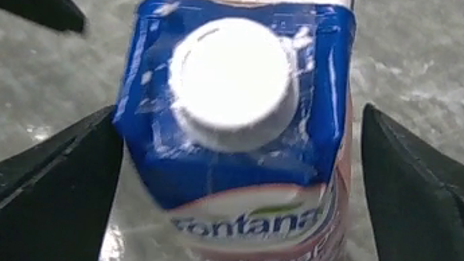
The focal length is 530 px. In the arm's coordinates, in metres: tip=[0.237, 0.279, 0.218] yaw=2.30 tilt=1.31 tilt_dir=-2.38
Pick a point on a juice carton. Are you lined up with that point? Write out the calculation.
Juice carton: at (234, 119)
Spot straight below the gripper: (238, 120)
Gap right in the picture ~ 0.003 m
Gap up in the picture ~ -0.008 m
Picture right, in the arm's axes = (cos(yaw), sin(yaw)) = (cos(2.30), sin(2.30)) = (-0.666, 0.746)
Picture up, in the arm's axes = (-sin(yaw), cos(yaw)) = (-0.746, -0.666)
Move = gap right * picture right + gap up * picture up = 0.003 * (-0.666, 0.746) + (-0.008) * (-0.746, -0.666) = (0.004, 0.008) m
Target = tip + move = (0.237, 0.279) + (0.004, 0.008) = (0.241, 0.287) m
Distance to move = sqrt(0.004**2 + 0.008**2) = 0.009 m
Lined up (within 0.02 m)? 0.009 < 0.02, so yes
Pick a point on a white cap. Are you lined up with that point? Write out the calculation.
White cap: at (234, 71)
Spot straight below the gripper: (238, 120)
Gap right in the picture ~ 0.003 m
Gap up in the picture ~ 0.004 m
Picture right, in the arm's axes = (cos(yaw), sin(yaw)) = (cos(2.30), sin(2.30)) = (-0.666, 0.746)
Picture up, in the arm's axes = (-sin(yaw), cos(yaw)) = (-0.746, -0.666)
Move = gap right * picture right + gap up * picture up = 0.003 * (-0.666, 0.746) + 0.004 * (-0.746, -0.666) = (-0.005, 0.000) m
Target = tip + move = (0.237, 0.279) + (-0.005, 0.000) = (0.232, 0.279) m
Distance to move = sqrt((-0.005)**2 + 0.000**2) = 0.005 m
Lined up (within 0.02 m)? 0.005 < 0.02, so yes
